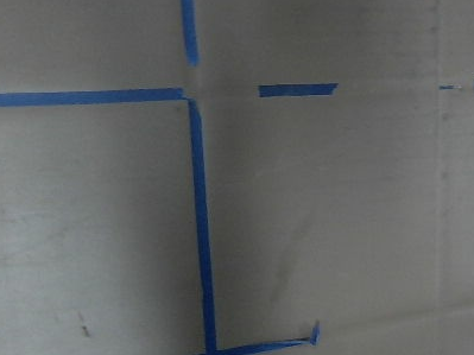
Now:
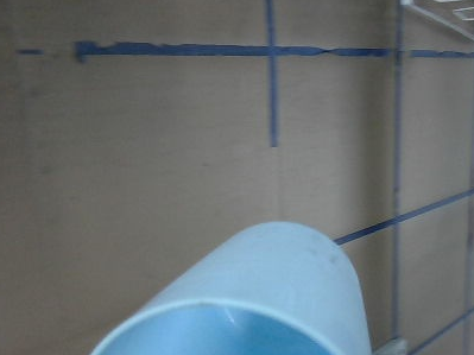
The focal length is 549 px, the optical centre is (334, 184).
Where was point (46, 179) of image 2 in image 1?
[446, 183]
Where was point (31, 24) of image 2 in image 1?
[449, 66]
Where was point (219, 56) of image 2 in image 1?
out of view
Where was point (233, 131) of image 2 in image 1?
out of view
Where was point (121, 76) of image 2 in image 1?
out of view
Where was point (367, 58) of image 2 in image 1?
out of view
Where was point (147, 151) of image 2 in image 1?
out of view
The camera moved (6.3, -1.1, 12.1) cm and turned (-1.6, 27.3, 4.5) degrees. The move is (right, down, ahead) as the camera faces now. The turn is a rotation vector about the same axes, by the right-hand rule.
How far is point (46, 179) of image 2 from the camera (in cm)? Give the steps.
In image 1: (446, 183)
Lens distortion: small
With the camera's turn undone = (446, 183) rotated by (1.6, -27.3, -4.5) degrees = (178, 169)
Shift in x = 178 − 46 = 132 px
Pixels from centre = 178 − 334 = -156 px
Depth = (focal length × move right − pixels from centre × move ahead) ÷ shift = (549 × 6.3 − (-156) × 12.1) ÷ 132 = (3458.7 − (-1887.6)) ÷ 132 = 5346.3 ÷ 132 = 40.5 cm
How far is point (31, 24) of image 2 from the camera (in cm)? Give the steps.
In image 1: (449, 66)
Lens distortion: small
With the camera's turn undone = (449, 66) rotated by (1.6, -27.3, -4.5) degrees = (171, 49)
Shift in x = 171 − 31 = 140 px
Pixels from centre = 171 − 334 = -163 px
Depth = (focal length × move right − pixels from centre × move ahead) ÷ shift = (549 × 6.3 − (-163) × 12.1) ÷ 140 = (3458.7 − (-1972.3)) ÷ 140 = 5431 ÷ 140 = 38.8 cm
